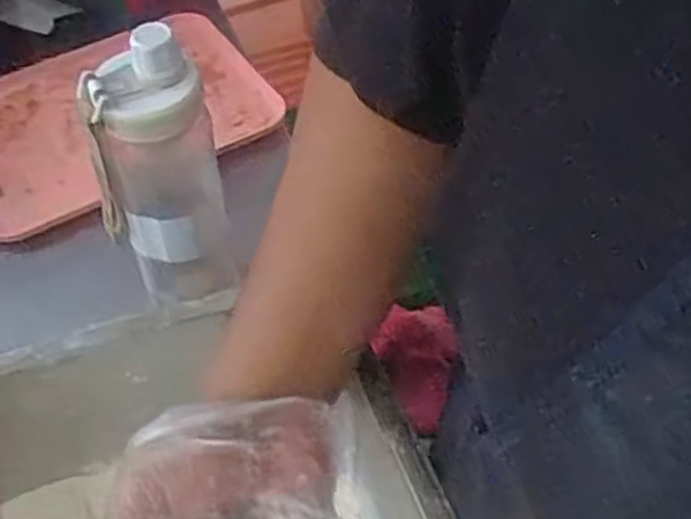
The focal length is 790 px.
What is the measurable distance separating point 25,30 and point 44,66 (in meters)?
0.10

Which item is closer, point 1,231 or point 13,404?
point 13,404

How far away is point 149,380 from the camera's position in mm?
458

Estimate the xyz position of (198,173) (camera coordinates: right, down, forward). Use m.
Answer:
(-0.096, -0.056, 0.509)

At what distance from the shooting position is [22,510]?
0.49 meters

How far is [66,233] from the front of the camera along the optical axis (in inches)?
26.33

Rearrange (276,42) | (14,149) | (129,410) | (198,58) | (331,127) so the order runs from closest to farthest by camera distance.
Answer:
(331,127) → (129,410) → (14,149) → (198,58) → (276,42)

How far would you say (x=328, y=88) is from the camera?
390 millimetres

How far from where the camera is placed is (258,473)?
13.59 inches

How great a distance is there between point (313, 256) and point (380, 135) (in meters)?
0.07

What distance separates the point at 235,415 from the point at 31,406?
0.16 m

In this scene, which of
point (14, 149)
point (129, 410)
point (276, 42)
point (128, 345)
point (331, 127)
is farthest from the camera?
point (276, 42)

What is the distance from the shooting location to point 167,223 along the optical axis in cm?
52.9

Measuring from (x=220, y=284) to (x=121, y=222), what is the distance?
99mm

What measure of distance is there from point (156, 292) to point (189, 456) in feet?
1.00

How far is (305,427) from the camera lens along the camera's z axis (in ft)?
1.18

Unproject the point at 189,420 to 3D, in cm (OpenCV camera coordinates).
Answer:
(-6.9, 7.1, 34.1)

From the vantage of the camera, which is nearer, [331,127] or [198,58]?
[331,127]

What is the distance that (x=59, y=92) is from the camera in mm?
782

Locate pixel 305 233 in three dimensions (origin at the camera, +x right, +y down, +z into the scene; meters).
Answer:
(-0.020, -0.013, 0.385)

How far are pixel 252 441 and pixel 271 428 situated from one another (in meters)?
0.01

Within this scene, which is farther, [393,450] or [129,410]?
[129,410]

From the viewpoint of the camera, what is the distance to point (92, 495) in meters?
0.49
